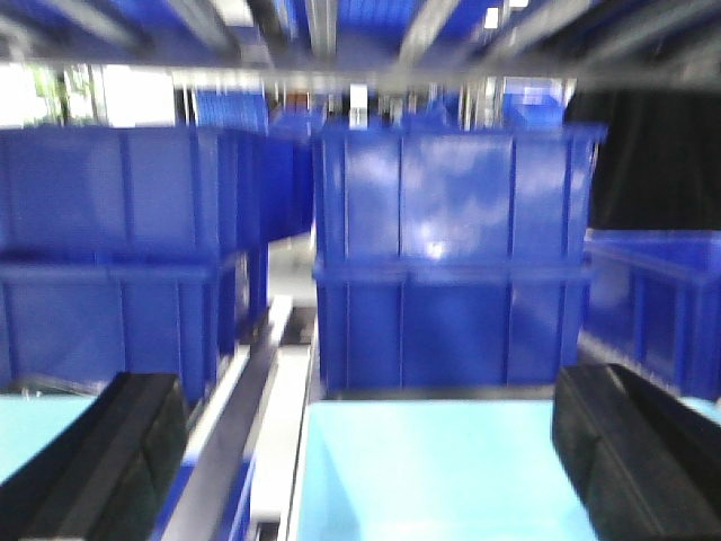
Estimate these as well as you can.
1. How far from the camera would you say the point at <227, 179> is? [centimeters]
69.5
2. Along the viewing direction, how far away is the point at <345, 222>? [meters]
0.669
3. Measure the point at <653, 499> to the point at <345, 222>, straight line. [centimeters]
59.4
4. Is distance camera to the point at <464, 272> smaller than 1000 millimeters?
yes
